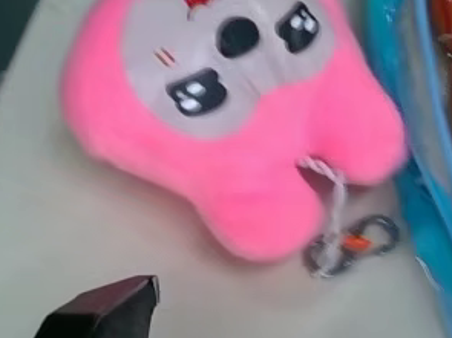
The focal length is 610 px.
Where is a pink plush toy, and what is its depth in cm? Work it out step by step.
Pixel: (218, 77)
Endpoints: (136, 175), (338, 7)
Size in pixels = √((338 − 136)² + (175 − 7)²) = 263 px
Real size ≈ 8.1 cm
Depth = focal length × real size / size in pixels = 610 × 8.1 / 263 = 18.8 cm
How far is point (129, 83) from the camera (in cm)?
16.8
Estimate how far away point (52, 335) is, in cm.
7.5
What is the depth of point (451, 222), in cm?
18.4
